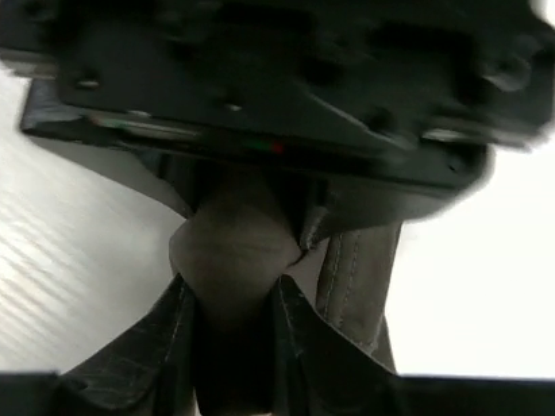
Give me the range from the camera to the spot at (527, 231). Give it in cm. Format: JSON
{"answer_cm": 20.7}
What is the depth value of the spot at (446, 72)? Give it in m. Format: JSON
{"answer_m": 0.069}
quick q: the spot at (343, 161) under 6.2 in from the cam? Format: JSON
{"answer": true}
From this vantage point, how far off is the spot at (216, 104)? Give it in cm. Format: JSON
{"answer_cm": 6.8}
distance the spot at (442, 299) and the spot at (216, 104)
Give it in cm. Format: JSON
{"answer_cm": 15.3}
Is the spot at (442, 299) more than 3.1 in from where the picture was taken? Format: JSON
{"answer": true}
